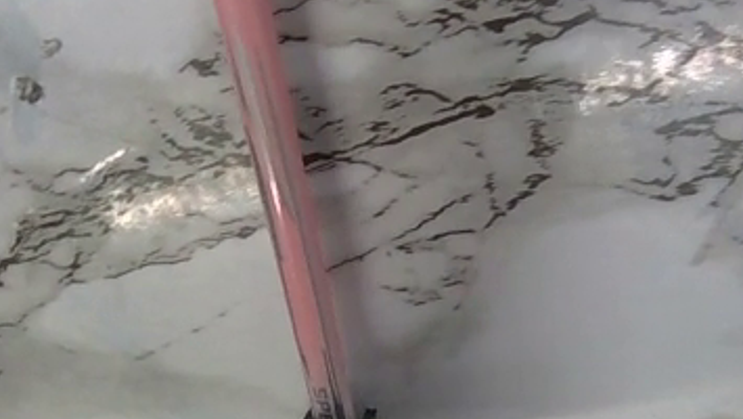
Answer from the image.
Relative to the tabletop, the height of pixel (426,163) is 0.000 metres.
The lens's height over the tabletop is 0.111 metres.
